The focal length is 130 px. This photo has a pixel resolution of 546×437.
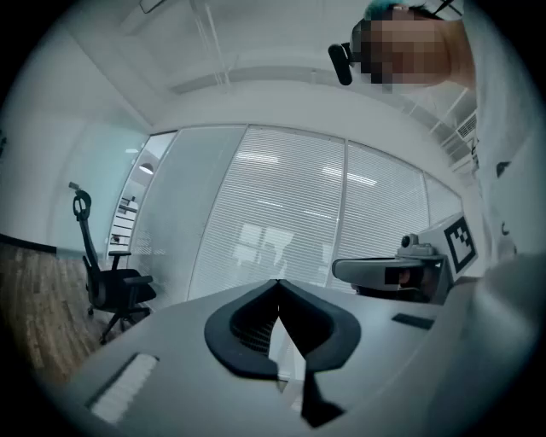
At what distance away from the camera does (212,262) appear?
3.273 feet

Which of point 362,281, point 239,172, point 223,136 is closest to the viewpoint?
point 362,281

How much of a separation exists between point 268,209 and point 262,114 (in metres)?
1.177

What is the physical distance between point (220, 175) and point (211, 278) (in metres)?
0.957

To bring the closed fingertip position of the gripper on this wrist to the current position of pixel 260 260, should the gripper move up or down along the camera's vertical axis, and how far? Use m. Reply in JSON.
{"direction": "down", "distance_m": 0.277}

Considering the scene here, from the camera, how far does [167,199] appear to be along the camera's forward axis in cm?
116.7

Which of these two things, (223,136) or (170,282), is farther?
(223,136)

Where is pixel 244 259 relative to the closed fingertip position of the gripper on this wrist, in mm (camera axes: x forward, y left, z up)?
(870, 246, -277)

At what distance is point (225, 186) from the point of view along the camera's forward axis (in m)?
1.141

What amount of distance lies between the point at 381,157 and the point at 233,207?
5.360 ft

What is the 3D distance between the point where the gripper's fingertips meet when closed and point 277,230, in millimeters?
901

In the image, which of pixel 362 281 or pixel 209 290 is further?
pixel 209 290

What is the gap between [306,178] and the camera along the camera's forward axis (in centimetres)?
108.9

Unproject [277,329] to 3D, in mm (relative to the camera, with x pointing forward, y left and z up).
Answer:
(786, -25, -839)

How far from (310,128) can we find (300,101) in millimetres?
344

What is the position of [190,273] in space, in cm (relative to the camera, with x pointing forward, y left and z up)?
(96.9, 74.0, -48.9)

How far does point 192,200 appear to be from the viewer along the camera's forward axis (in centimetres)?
113.7

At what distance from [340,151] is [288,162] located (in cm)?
56.0

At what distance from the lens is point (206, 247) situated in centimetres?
103.1

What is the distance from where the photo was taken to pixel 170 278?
978 mm

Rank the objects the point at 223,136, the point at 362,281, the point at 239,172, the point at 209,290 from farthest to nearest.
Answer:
the point at 223,136
the point at 239,172
the point at 209,290
the point at 362,281

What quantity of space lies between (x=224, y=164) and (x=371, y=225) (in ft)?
4.886

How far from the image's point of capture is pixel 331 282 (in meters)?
0.881

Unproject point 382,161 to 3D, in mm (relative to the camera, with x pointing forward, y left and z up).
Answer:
(1070, -1161, 610)

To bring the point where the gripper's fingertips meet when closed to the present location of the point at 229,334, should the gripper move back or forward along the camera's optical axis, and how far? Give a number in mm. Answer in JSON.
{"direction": "back", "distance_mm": 59}

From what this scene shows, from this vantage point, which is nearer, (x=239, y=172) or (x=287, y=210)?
(x=287, y=210)

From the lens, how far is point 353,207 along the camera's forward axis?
3.254 feet
